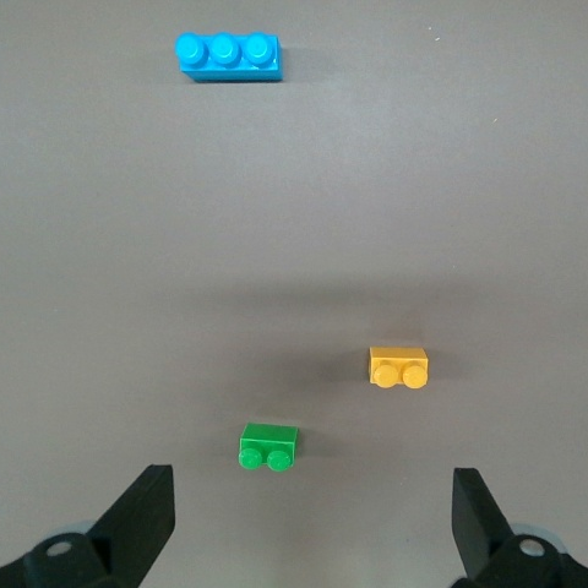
Q1. My fingers vs the green two-stud brick located at (270,447): how far apart, left to right? Reply in plain English.
A1. Something like 3.0 in left.

Q2. After going 20 in forward, am I still short of the blue three-stud brick located at (229,55)?
A2. no

Q3. Tell me the distance from the viewpoint to the yellow block. Reply in plain English.
A3. It's 20.5 in away.

Q4. Distance and direction, both horizontal and vertical, from the gripper's aim to the blue three-stud brick located at (229,55)? Reply in plain English.
A4. Correction is 3.9 in left and 10.5 in up.

Q5. By how much should the gripper move forward to bring its tips level with the green two-stud brick located at (270,447)? Reply in plain English.
A5. 14.4 in forward.

